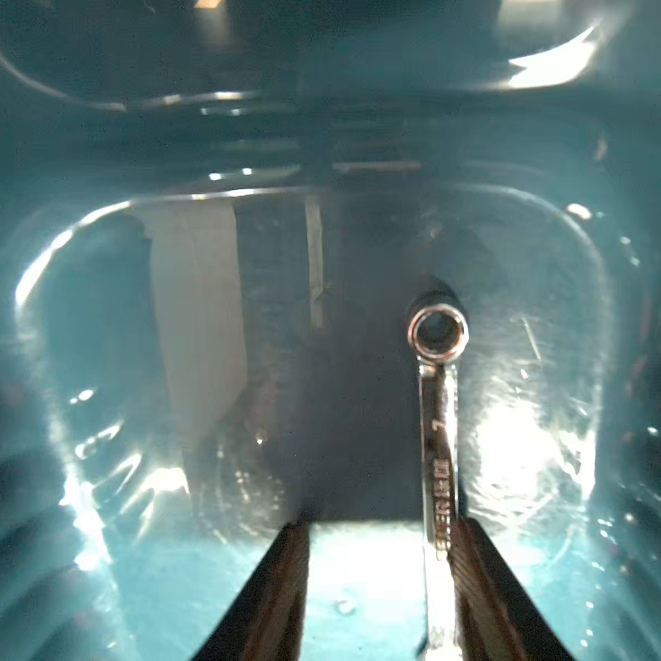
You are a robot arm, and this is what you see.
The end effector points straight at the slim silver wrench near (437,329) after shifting 0 in to the right and 2 in up.
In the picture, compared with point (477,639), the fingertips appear higher.
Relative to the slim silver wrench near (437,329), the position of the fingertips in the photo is lower.
